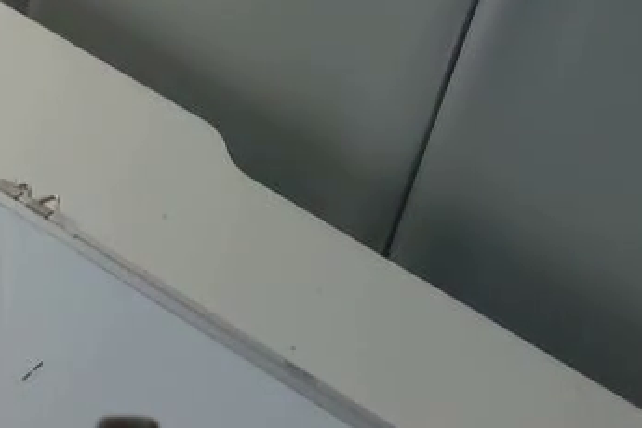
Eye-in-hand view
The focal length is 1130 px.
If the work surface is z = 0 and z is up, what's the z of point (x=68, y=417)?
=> It's 0 mm up.
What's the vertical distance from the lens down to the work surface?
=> It's 497 mm up.
